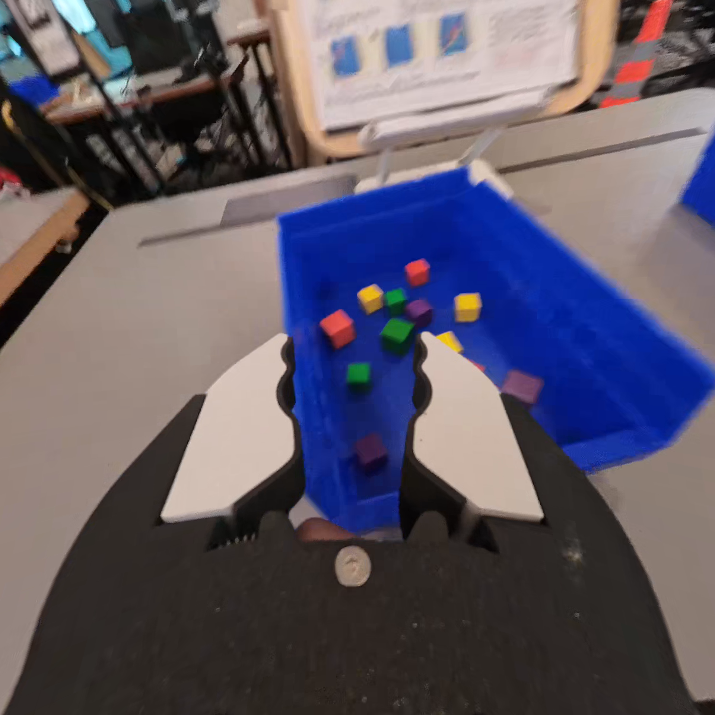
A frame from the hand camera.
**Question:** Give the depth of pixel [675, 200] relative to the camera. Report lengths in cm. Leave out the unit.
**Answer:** 39.2

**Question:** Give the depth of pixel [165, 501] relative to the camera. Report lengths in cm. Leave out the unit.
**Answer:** 6.2

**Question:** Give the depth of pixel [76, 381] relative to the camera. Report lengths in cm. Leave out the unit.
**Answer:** 35.3

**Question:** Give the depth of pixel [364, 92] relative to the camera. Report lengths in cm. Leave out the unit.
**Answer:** 32.8

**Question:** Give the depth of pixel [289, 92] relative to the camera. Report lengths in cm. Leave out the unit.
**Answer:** 131.3

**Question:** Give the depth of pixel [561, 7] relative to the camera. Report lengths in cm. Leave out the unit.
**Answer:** 30.6

